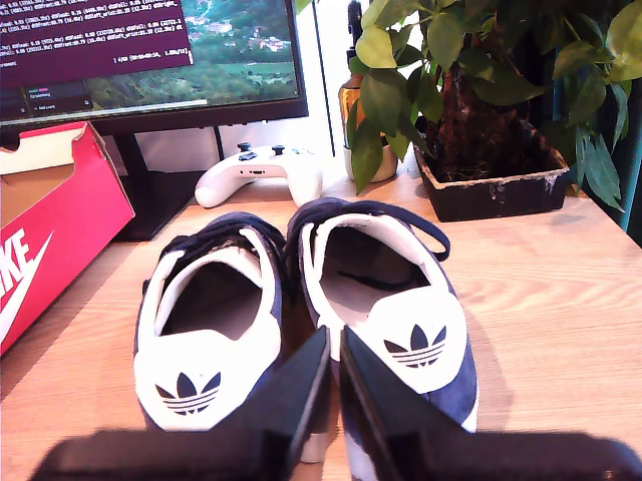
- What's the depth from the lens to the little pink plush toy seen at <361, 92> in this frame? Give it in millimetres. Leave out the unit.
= not found
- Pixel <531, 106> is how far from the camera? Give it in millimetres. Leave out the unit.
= 520
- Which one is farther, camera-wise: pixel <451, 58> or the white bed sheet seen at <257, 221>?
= not in frame
